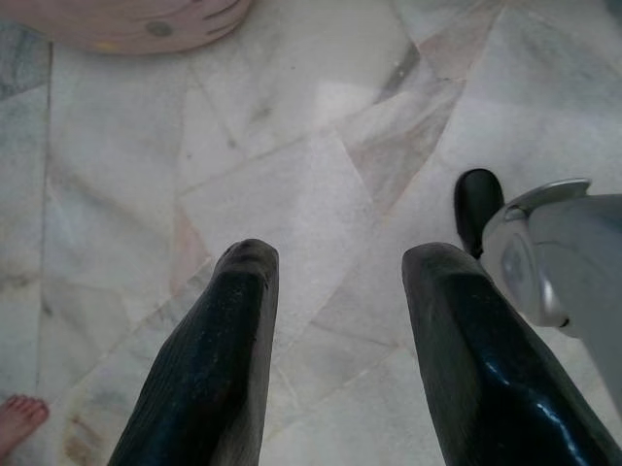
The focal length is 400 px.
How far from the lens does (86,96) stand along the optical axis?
0.687 meters

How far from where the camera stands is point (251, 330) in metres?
0.063

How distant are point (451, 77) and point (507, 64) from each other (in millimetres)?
79

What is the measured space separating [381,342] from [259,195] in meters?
0.318

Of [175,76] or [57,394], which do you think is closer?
[175,76]

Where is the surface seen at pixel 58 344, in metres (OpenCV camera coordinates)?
(-0.519, 0.229, 0.786)

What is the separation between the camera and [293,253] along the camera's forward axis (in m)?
0.662

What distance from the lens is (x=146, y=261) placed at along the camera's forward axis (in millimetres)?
716

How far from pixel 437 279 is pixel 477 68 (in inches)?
23.57

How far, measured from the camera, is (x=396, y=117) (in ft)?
2.004

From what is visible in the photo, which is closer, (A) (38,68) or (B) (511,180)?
(B) (511,180)

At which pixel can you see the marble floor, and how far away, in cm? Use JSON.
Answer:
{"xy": [293, 176], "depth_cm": 64.7}

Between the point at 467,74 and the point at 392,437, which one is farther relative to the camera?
the point at 392,437

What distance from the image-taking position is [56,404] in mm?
812

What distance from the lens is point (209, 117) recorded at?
657 millimetres

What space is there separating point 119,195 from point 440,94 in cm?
57.4

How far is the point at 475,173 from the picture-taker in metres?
0.590

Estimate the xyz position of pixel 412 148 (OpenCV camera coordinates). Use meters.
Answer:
(0.150, -0.129, 0.612)
